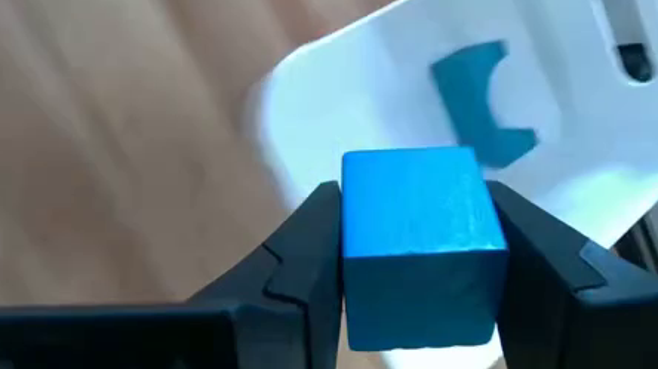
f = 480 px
<question>What width must the gripper clear to close on the blue block near 423,236?</question>
<answer>2.7 centimetres</answer>
<question>what is distance of the blue block near 423,236 to the camera</question>
<answer>8.2 centimetres</answer>
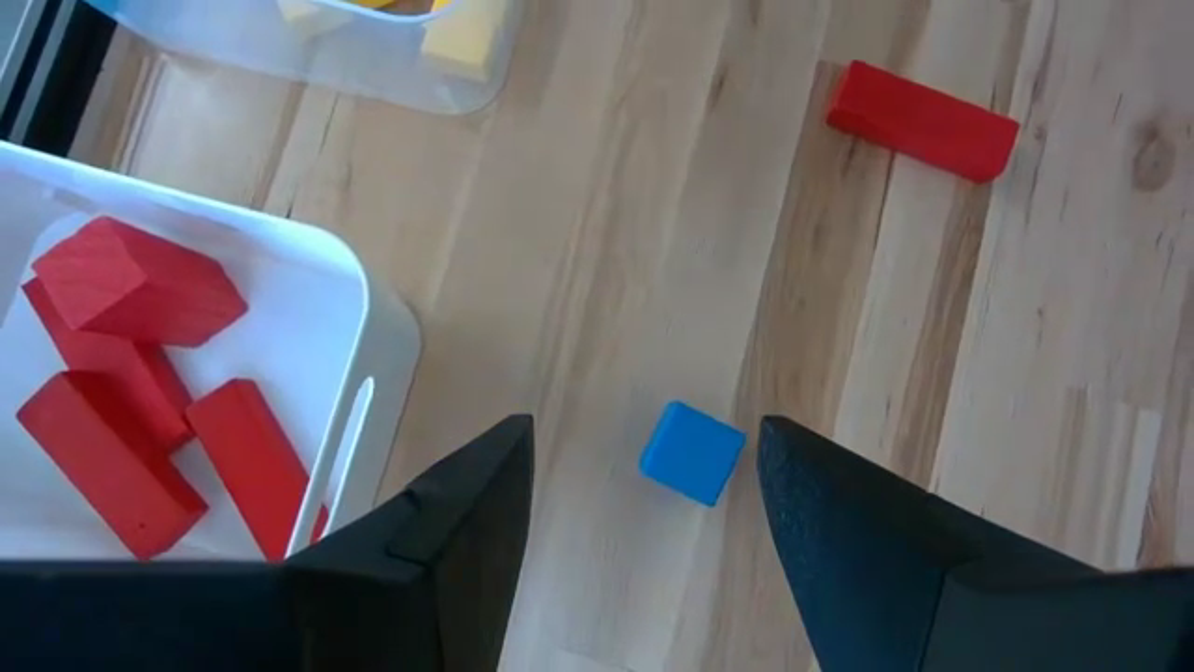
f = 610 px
<question>What width must the gripper clear to close on the small blue cube?</question>
<answer>3.2 centimetres</answer>
<question>what is distance of the red bar block near 77,419 to the camera</question>
<answer>22.8 centimetres</answer>
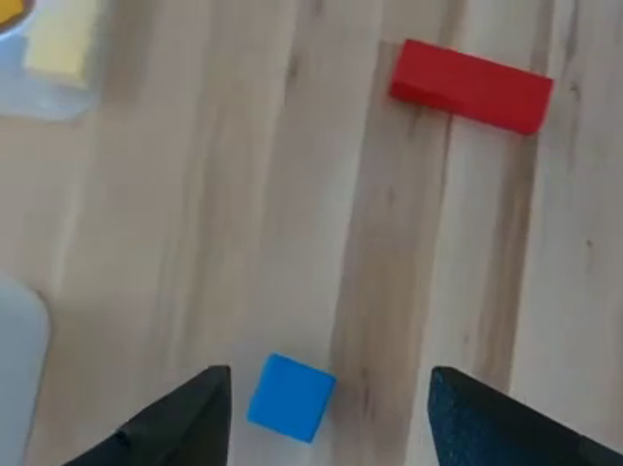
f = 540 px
<question>what is distance of the small blue cube to the camera</question>
<answer>22.8 centimetres</answer>
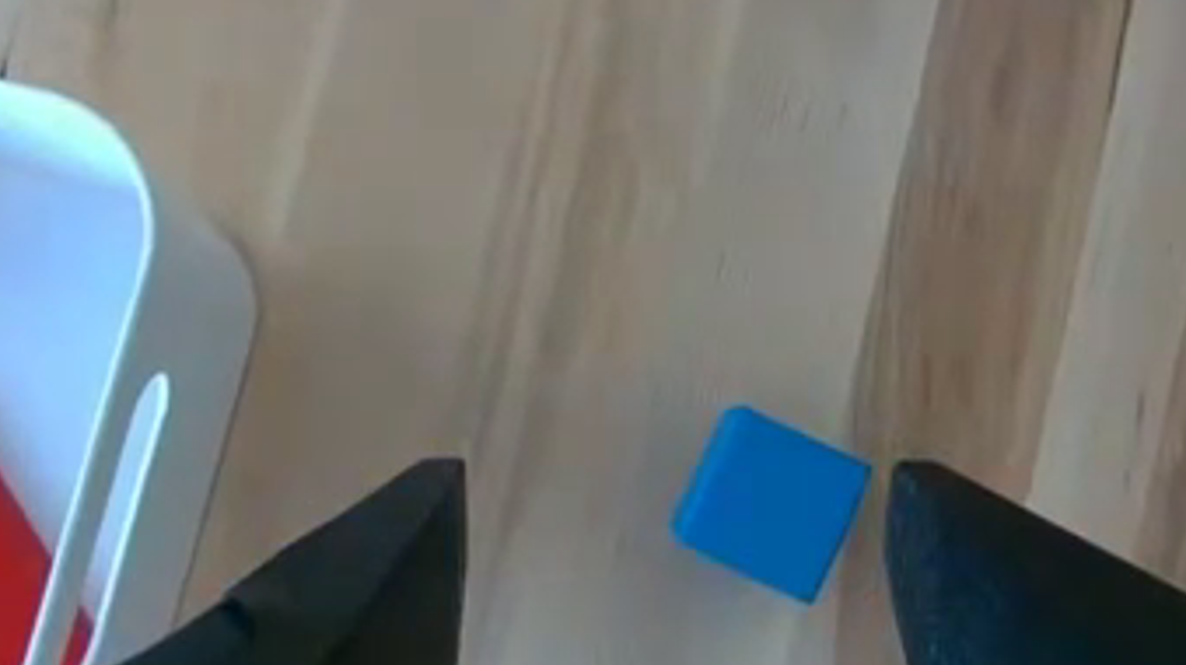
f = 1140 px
<question>what is distance of the small blue cube to the camera</question>
<answer>22.6 centimetres</answer>
